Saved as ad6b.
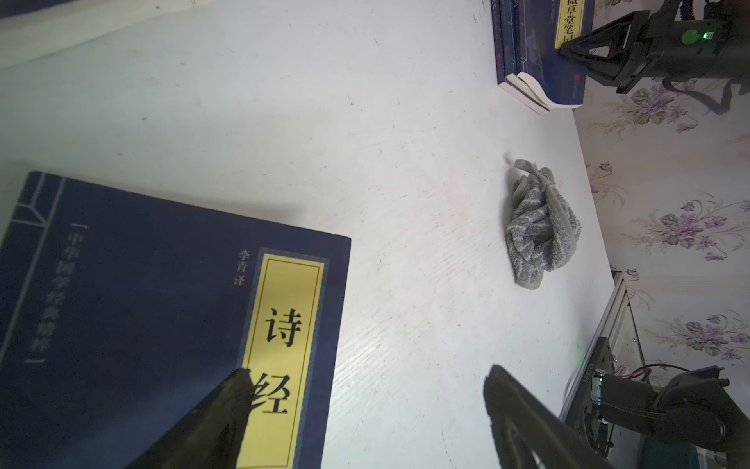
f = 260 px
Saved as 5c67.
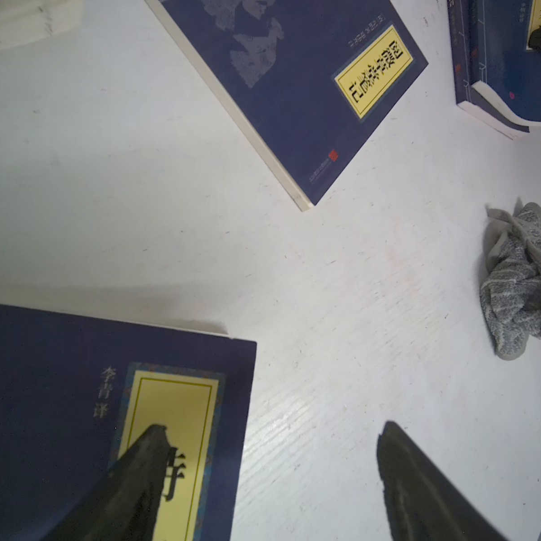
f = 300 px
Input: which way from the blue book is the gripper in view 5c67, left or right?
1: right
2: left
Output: 2: left
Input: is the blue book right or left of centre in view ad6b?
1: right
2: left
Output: 2: left
